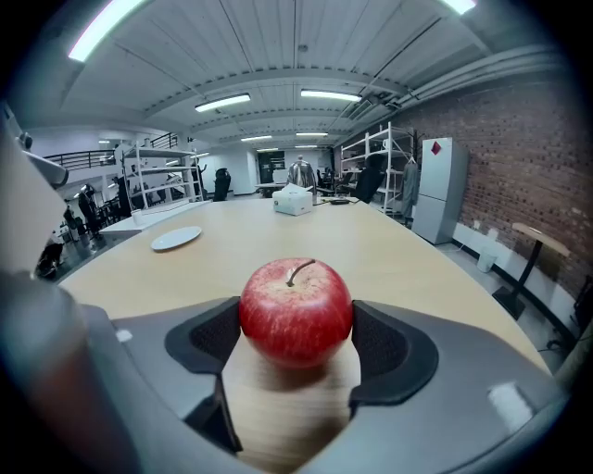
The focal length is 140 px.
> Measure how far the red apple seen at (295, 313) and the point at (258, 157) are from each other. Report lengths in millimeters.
~5789 mm.
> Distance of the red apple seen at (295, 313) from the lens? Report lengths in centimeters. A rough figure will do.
~6 cm.
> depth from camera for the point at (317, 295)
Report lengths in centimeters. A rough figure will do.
~7 cm.
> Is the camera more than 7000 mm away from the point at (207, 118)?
No.
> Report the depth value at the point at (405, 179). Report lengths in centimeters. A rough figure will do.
~206 cm.
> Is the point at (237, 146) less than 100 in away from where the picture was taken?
No.
